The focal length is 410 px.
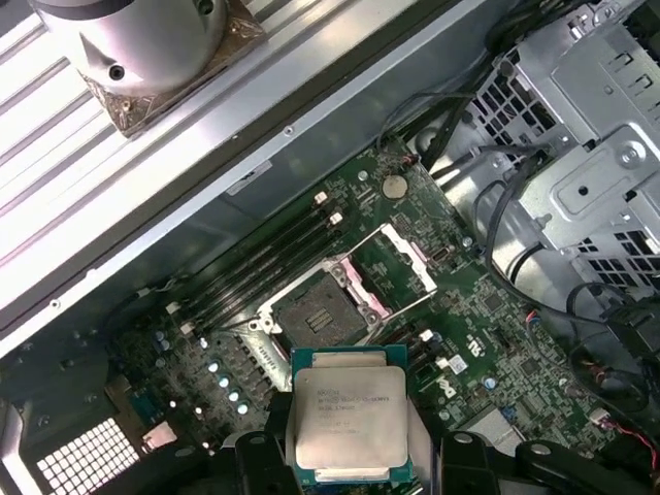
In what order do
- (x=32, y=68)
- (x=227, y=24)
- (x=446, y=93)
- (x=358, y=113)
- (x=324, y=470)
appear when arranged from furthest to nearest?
(x=32, y=68) > (x=227, y=24) > (x=446, y=93) > (x=358, y=113) > (x=324, y=470)

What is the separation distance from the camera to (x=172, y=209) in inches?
7.55

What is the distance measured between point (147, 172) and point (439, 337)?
294 millimetres

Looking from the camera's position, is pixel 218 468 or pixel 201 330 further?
pixel 201 330

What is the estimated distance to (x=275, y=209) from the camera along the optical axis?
33.3 centimetres

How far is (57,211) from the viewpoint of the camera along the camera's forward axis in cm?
37.8

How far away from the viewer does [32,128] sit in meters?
0.385

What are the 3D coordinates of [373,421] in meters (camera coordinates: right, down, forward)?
(0.017, 0.064, 0.154)

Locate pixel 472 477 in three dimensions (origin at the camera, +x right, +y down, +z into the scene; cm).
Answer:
(3.3, 5.2, 9.3)

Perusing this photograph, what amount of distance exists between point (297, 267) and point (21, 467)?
208mm

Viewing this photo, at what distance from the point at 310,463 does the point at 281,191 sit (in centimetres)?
19.4

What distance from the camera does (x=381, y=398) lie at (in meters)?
0.155

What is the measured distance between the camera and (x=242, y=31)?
14.22 inches

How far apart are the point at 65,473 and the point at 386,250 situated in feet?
0.855

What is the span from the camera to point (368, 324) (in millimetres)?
328

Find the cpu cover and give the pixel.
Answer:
[413,253]

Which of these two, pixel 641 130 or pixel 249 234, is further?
pixel 249 234

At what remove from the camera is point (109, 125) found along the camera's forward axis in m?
0.380
